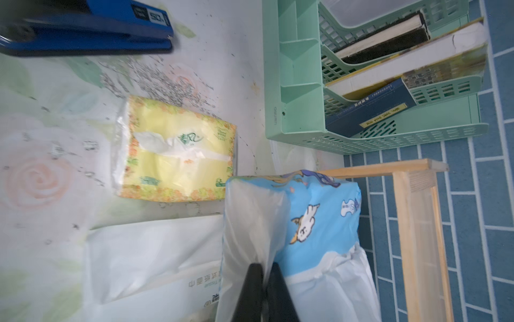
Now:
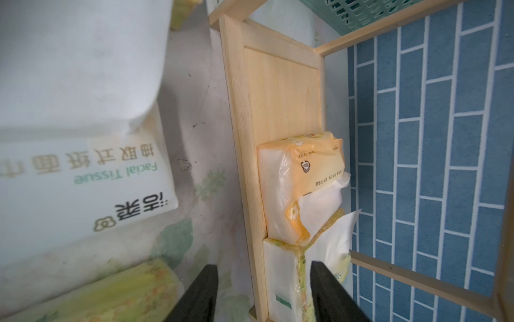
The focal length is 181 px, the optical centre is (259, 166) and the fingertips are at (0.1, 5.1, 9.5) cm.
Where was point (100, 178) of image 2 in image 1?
[211, 284]
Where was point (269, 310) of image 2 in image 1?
out of view
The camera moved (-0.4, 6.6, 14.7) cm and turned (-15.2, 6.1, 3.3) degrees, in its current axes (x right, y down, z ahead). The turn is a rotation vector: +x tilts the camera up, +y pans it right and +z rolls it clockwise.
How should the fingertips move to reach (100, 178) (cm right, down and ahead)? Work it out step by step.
In image 1: (211, 284)
Lens distortion: small
Corrected for the turn = (211, 284) rotated by (15.2, -6.1, -3.3) degrees = (202, 230)
Parallax in x = 202 - 100 = 102 px
Pixels from centre = 202 - 259 = -57 px
Depth = (focal length × move right - pixels from centre × move ahead) / parallax = (181 × (-0.4) - (-57) × 14.7) / 102 = (-72.4 - (-837.9)) / 102 = 765.5 / 102 = 7.5 cm
Right of the camera = (x - centre x) × depth / focal length = (100 - 259) × 7.5 / 181 = -6.6 cm
Down from the camera = (y - centre y) × depth / focal length = (178 - 166) × 7.5 / 181 = 0.5 cm
From the fingertips = (right, down, depth) - fingertips = (-6.6, 0.5, 7.5) - (0.1, 5.1, 9.5) = (-6.7, -4.6, -2.0) cm
Is that point where the fingertips would close? no
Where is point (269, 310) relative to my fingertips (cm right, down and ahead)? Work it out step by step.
In image 1: out of view, so can't triangulate
Estimated depth ≈ 20.4 cm
Right of the camera ≈ 1.1 cm
Down from the camera ≈ 15.2 cm
From the fingertips = (right, down, depth) - fingertips = (1.1, 15.2, 20.4) - (0.1, 5.1, 9.5) = (1.0, 10.1, 10.9) cm
Is that point where the fingertips would close? no
